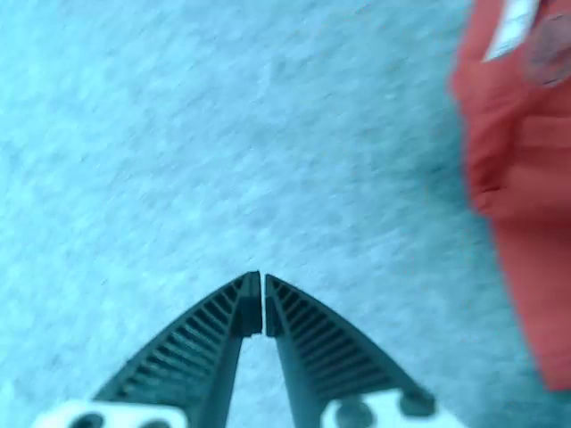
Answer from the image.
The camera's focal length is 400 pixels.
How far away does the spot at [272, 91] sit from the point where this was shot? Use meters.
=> 0.261 m.
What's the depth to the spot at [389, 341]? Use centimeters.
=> 23.6 cm.
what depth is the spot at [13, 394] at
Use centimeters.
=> 32.0 cm.
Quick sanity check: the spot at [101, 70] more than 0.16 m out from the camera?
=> Yes.
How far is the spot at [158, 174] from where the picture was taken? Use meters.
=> 0.285 m.
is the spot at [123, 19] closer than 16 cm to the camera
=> No.
